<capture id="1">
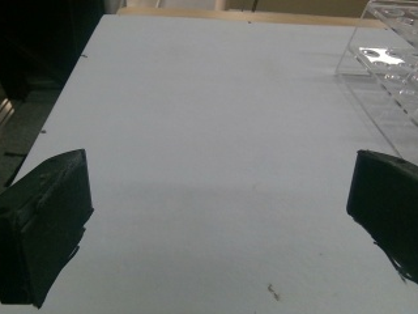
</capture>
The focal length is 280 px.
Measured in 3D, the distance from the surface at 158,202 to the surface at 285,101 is 15.9 centimeters.
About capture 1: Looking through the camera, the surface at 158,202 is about 16.8 centimeters away.
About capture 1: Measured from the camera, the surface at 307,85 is 29.0 centimeters away.
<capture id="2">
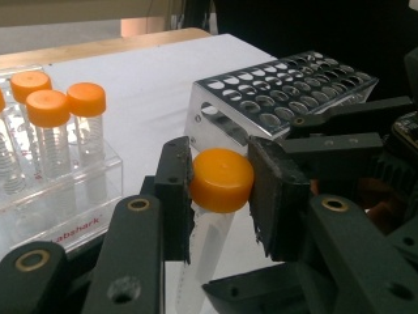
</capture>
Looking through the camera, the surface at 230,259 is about 22.9 centimeters away.
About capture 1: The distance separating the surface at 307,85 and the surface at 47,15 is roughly 118.5 centimeters.
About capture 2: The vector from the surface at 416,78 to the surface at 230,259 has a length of 17.2 centimeters.
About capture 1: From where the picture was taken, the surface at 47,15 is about 107.2 centimeters away.
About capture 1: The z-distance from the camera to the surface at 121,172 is 18.1 centimeters.
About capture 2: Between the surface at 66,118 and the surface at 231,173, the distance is 9.8 centimeters.
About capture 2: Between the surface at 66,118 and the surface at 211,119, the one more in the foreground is the surface at 66,118.
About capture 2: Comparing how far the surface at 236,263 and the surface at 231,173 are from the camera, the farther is the surface at 236,263.
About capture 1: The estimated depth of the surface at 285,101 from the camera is 26.5 centimeters.
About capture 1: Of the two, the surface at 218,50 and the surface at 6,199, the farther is the surface at 218,50.
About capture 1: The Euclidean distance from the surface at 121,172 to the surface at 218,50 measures 21.0 centimeters.
